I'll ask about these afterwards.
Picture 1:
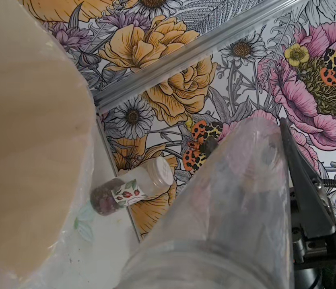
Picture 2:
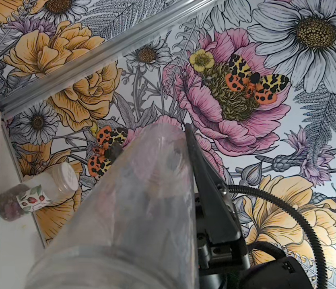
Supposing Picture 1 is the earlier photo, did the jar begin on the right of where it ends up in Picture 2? yes
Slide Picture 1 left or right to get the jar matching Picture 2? left
